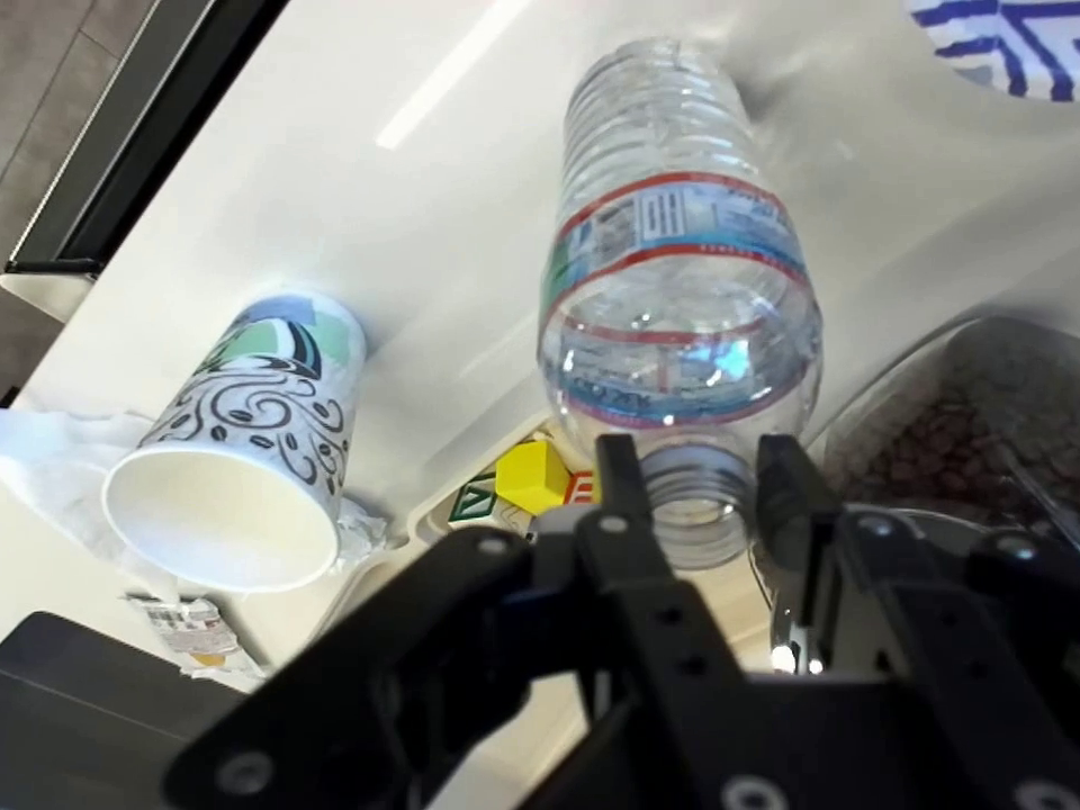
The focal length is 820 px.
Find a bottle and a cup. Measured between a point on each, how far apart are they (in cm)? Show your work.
Bottle: pixel (677, 294), depth ≈ 18.3 cm
Cup: pixel (261, 416), depth ≈ 30.3 cm
Offset in the image plane ≈ 13.6 cm
Depth offset = 30.3 − 18.3 = 12.0 cm
Distance = √(offset in the image plane² + depth offset²) = √(13.6² + 12.0²) = 18.1 cm
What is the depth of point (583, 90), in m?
0.288
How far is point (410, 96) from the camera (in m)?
0.310
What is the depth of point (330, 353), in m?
0.352
